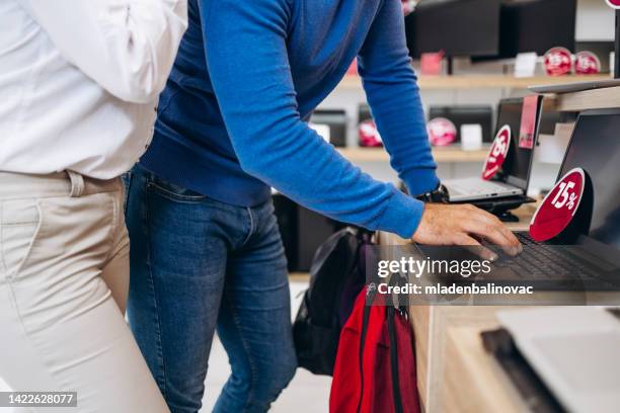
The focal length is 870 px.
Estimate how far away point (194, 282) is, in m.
1.975
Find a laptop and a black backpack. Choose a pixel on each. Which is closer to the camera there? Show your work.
Laptop: at (510, 167), depth ≈ 232.1 cm
Black backpack: at (329, 299), depth ≈ 258.9 cm
Depths: 232.1 < 258.9
Closer: laptop
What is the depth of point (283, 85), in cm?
168.0
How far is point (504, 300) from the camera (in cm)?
154.6
